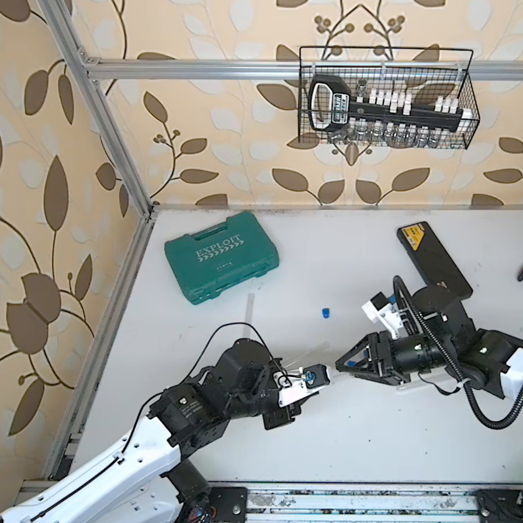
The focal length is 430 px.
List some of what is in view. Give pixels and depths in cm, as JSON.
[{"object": "black flat tool case", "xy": [426, 253], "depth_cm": 110.7}, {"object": "green plastic tool case", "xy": [207, 262], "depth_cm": 104.8}]
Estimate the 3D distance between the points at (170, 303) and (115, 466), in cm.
58.1
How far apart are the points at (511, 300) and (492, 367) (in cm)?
52.6
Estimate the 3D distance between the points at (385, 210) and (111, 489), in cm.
94.8
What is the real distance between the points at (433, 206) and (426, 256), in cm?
21.9
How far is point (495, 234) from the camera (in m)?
1.164
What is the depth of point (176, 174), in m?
1.182
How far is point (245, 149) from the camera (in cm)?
111.0
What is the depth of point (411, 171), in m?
1.170
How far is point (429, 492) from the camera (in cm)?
78.2
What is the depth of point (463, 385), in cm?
58.3
